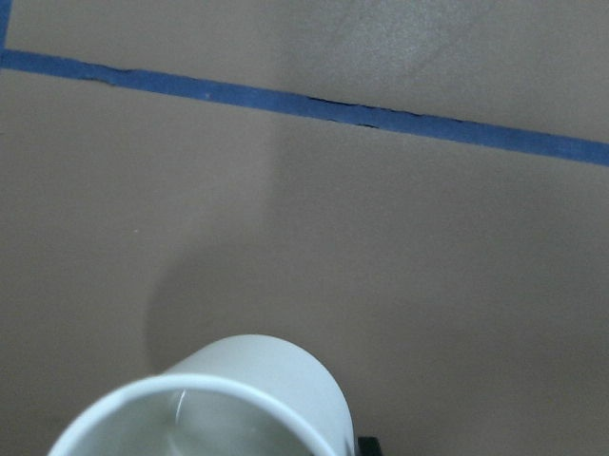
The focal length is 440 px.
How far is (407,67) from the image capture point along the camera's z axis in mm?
201

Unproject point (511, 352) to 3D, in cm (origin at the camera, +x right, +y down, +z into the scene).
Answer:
(9.2, 5.6, 19.6)

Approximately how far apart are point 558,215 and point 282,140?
5.05 inches

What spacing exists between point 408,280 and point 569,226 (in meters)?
0.075

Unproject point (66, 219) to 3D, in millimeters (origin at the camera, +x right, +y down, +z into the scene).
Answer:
(-116, -3, 212)

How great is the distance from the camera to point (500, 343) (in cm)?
19.6

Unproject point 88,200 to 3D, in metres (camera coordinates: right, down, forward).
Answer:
(-0.105, -0.012, 0.211)

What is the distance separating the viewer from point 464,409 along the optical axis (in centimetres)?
19.7

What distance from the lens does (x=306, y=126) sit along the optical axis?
0.204m

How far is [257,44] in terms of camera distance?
206 millimetres

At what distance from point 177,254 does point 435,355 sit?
12.8 centimetres

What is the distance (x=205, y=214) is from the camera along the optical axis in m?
0.207

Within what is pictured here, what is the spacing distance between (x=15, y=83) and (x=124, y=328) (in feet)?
0.432

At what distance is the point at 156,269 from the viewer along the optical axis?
0.208 meters

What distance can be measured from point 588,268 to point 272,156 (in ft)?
0.491

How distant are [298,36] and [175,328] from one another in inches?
5.84

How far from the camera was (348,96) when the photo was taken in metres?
0.203

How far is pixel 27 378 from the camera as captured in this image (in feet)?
0.697
